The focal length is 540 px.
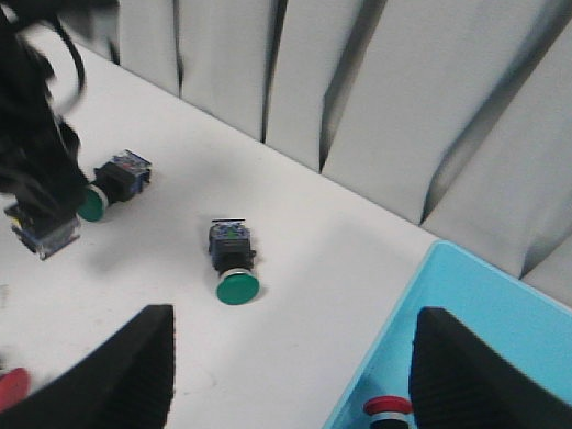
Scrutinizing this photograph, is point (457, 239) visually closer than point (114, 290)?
No

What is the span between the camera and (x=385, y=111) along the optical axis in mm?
501

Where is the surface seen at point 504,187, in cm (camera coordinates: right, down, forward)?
(19.8, -2.5, 49.0)

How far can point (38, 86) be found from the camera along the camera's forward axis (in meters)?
0.291

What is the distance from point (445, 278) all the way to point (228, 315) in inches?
7.49

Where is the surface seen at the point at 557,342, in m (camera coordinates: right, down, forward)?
(0.217, 0.103, 0.432)

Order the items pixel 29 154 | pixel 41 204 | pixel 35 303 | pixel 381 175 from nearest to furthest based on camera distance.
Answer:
1. pixel 29 154
2. pixel 41 204
3. pixel 35 303
4. pixel 381 175

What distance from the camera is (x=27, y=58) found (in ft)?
0.913

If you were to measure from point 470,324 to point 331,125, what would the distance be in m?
0.241

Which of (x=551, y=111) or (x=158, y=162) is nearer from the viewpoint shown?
(x=551, y=111)

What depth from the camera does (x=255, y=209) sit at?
1.868 ft

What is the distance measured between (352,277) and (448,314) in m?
0.426

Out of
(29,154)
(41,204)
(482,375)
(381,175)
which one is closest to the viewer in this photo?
(482,375)

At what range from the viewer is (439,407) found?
99mm

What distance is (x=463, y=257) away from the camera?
0.437 metres

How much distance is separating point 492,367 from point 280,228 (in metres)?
0.472

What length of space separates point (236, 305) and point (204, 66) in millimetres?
273

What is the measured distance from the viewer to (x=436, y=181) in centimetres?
54.9

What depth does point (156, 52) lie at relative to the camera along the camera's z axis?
626mm

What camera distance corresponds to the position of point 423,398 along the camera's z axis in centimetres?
10.8

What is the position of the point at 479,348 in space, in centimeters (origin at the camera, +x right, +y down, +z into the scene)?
(3.4, 2.3, 9.4)

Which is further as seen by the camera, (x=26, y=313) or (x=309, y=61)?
(x=309, y=61)

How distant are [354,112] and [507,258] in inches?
8.64
